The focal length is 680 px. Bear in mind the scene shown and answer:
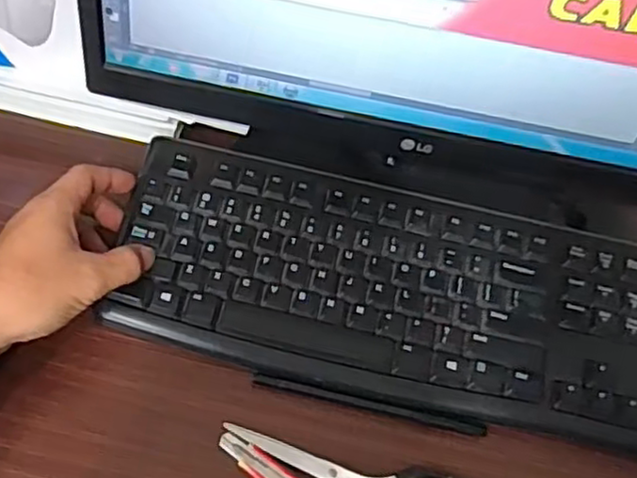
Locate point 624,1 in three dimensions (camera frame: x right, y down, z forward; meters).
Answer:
(0.148, -0.115, 0.382)

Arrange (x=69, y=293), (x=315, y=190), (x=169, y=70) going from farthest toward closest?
(x=315, y=190) > (x=169, y=70) > (x=69, y=293)

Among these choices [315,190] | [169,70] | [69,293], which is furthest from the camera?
[315,190]

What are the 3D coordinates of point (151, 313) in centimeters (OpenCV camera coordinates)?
(-10.9, 4.9, 42.9)

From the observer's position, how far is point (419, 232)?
1.605 feet

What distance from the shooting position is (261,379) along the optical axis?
1.398ft

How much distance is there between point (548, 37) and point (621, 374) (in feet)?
0.707

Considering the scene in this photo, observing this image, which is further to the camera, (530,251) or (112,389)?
(530,251)

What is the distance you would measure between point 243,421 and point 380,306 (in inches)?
4.64

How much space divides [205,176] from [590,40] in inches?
9.61

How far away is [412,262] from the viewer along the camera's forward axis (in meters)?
0.474

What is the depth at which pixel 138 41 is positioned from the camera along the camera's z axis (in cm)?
42.6

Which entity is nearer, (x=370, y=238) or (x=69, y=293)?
(x=69, y=293)

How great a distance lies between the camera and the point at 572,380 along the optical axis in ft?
1.481

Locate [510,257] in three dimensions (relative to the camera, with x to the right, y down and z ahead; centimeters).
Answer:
(12.7, 1.5, 49.0)

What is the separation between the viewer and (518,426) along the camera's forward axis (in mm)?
436

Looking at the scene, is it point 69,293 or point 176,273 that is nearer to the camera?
point 69,293

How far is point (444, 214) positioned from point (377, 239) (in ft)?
0.182

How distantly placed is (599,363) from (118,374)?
30.9cm

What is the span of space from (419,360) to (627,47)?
0.205 m

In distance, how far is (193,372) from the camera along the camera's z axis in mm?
420

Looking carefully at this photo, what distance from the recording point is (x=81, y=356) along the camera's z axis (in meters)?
0.413

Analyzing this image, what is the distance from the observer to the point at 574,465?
43.1 cm
